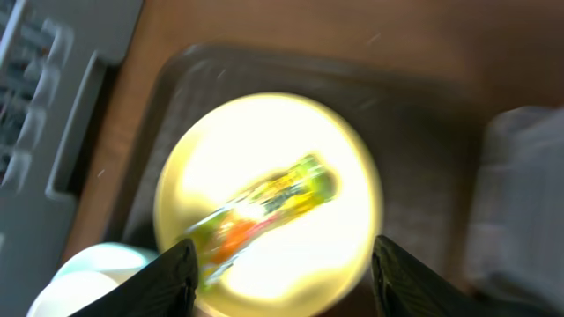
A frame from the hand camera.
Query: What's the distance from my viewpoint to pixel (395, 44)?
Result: 258mm.
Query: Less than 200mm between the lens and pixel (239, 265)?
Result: No.
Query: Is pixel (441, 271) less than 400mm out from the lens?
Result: Yes.
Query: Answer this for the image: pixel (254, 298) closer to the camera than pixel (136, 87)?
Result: Yes.
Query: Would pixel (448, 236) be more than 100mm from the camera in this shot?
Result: Yes.
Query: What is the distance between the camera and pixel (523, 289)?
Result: 192mm.
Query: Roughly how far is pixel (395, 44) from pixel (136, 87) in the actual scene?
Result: 269mm.
